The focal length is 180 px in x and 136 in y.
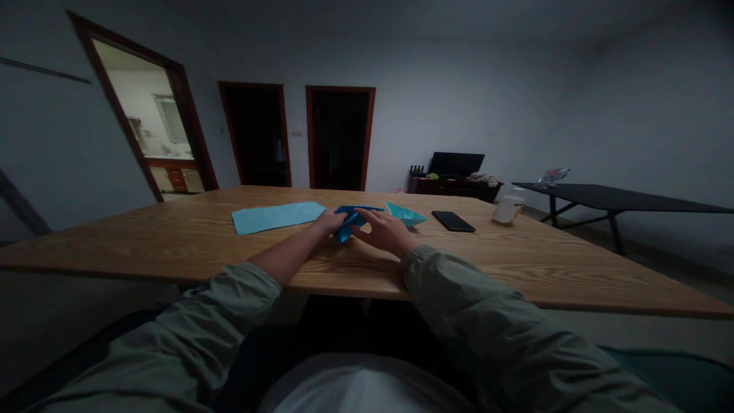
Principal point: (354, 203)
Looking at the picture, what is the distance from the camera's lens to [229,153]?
2491 mm

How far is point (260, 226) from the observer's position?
0.497 m

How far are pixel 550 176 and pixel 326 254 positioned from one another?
205.2 centimetres

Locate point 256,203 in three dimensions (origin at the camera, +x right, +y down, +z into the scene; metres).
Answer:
(-0.376, 0.000, 0.684)

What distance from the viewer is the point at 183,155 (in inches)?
102.72

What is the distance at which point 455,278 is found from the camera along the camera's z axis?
262 mm

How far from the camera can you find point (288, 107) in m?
2.239

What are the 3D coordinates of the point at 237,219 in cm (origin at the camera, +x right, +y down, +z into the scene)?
(-35.0, 6.3, 53.2)

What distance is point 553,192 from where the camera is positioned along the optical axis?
1.544 metres

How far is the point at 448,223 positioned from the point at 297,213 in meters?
0.494

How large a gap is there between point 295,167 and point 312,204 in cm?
222.1

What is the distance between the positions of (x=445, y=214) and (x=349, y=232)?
16.67 inches

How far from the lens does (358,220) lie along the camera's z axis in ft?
1.444

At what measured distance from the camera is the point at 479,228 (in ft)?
1.793

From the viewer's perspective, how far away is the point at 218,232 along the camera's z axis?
45.9cm

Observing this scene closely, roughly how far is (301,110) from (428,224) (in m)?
2.540

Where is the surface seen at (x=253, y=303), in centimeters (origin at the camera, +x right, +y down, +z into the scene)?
(-12.7, 16.6, 22.4)
